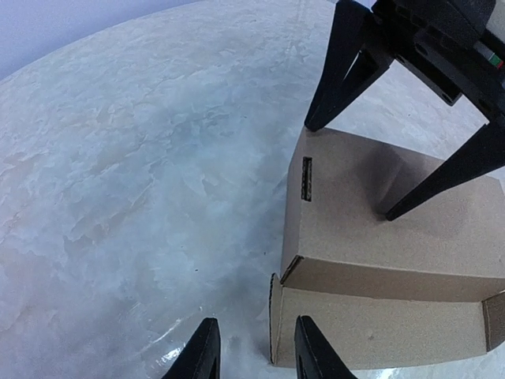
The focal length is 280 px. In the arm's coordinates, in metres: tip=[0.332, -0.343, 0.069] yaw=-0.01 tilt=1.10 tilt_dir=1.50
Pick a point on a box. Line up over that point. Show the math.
Box: at (400, 292)
Spot straight below the gripper: (243, 342)
Offset right in the image ≈ 0.098 m
Offset up in the image ≈ 0.022 m
Image right, in the arm's axes = (cos(yaw), sin(yaw)) = (cos(-0.01), sin(-0.01)) = (1.000, -0.010)
Image up, in the arm's axes = (-sin(yaw), cos(yaw)) = (0.010, 1.000)
Move = offset right × image right + offset up × image up = 0.098 × (1.000, -0.010) + 0.022 × (0.010, 1.000) = (0.098, 0.021) m
Goal = tip + move = (0.332, -0.343) + (0.098, 0.021) = (0.430, -0.322) m
Length of the move = √(0.098² + 0.021²) = 0.100 m
Already lined up (within 0.02 m)? 0.100 ≥ 0.02, so no
